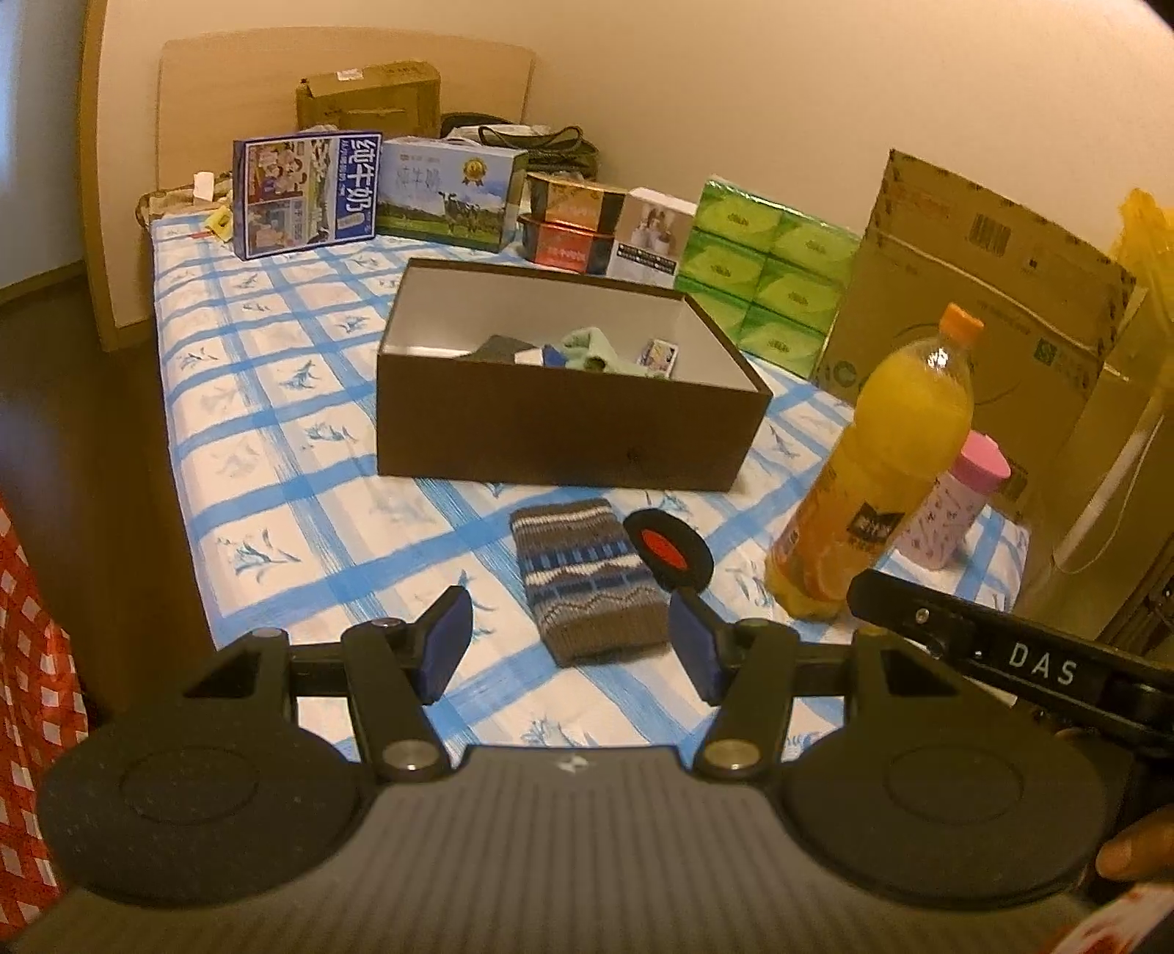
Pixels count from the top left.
<question>Would turning the camera right reduce the error in centring the blue-and-white checked cover at 312,544?</question>
<answer>no</answer>
<question>Which would you need a bigger bag to carry, the brown box at 450,419 or the knit sock at 593,597?</question>
<answer>the brown box</answer>
<question>Would it be wrong to call the knit sock at 593,597 the larger one compared with the brown box at 450,419?</question>
<answer>yes</answer>
